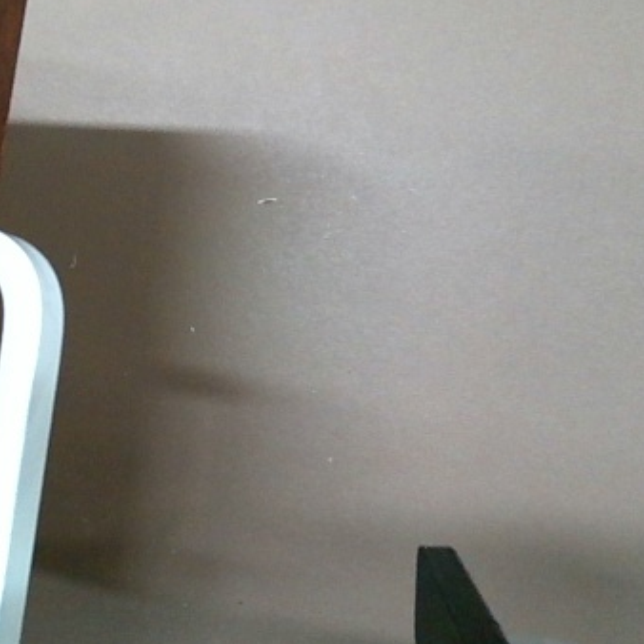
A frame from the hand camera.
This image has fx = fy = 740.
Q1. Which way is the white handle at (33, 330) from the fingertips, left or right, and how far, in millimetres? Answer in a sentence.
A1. Measured sideways from the fingers, the position of the white handle at (33, 330) is 30 millimetres left.

